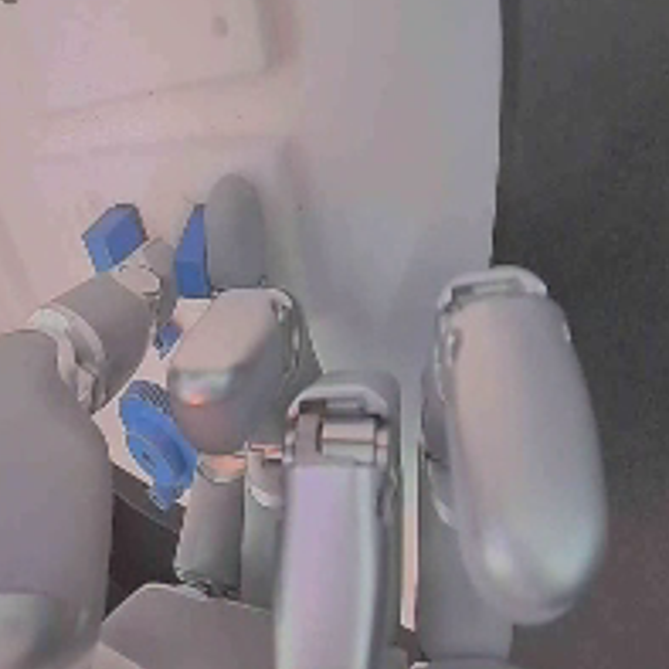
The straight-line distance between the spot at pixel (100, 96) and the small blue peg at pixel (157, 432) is 14 centimetres.
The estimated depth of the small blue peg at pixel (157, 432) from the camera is 22 centimetres.
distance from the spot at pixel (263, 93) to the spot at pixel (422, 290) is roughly 6 centimetres
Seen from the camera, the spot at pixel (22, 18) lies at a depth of 11 centimetres.
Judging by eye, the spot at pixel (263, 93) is 11 centimetres from the camera.
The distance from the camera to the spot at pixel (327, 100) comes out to 11 centimetres.
